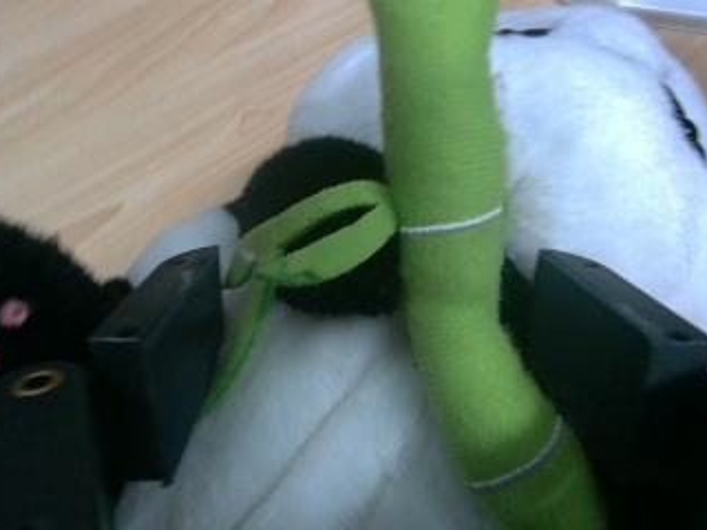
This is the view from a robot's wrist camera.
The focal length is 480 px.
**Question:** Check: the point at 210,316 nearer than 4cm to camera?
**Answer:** No

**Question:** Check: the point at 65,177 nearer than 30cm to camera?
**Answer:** Yes

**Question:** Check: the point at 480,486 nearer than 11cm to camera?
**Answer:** Yes

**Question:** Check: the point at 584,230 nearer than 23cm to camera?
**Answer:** Yes

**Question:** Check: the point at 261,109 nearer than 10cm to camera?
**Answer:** No

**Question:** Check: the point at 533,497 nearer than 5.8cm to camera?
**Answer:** No

